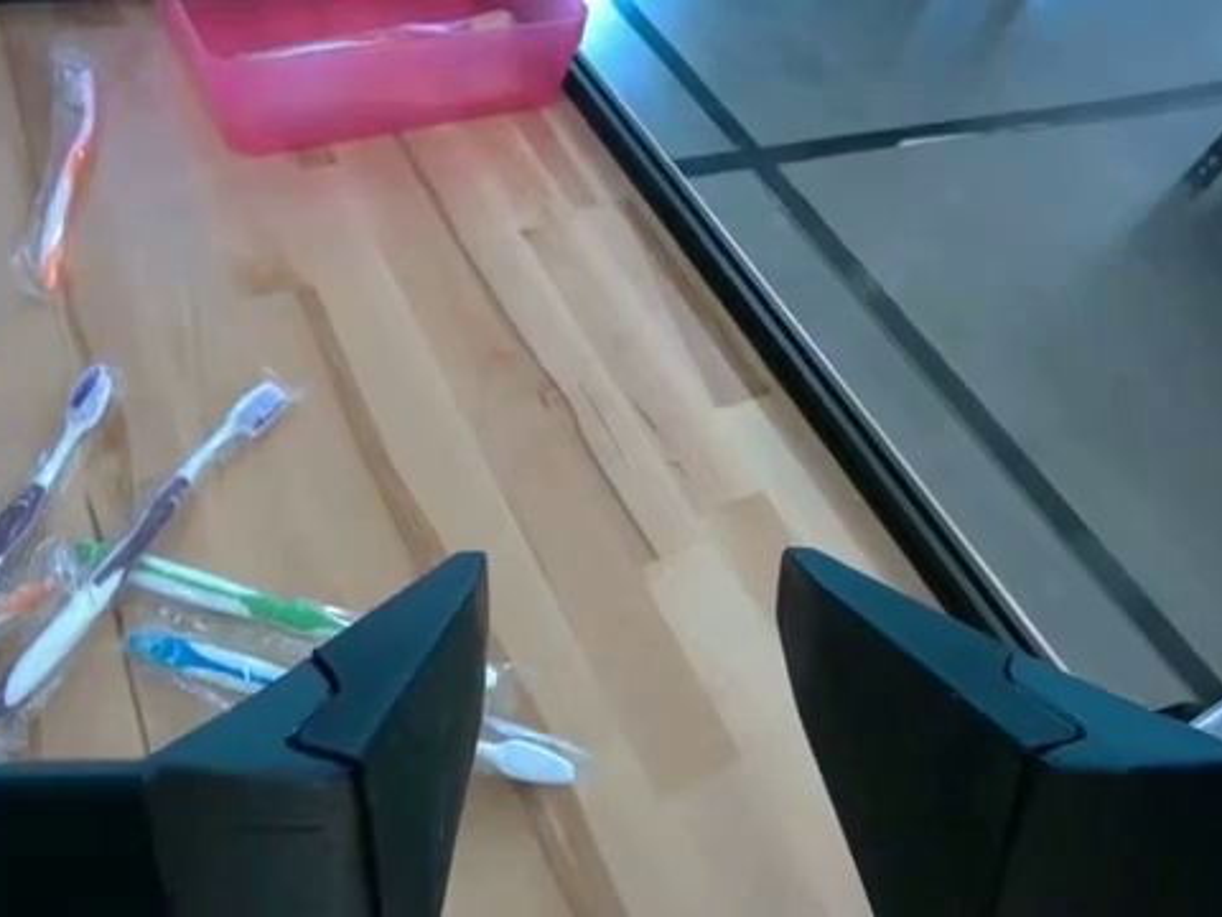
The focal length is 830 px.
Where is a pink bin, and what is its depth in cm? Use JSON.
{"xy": [421, 67], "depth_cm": 52.1}
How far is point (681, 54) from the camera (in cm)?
231.4
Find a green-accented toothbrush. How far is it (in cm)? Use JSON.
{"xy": [161, 576], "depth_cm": 34.4}
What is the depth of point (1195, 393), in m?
1.94
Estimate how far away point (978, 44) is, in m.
2.72
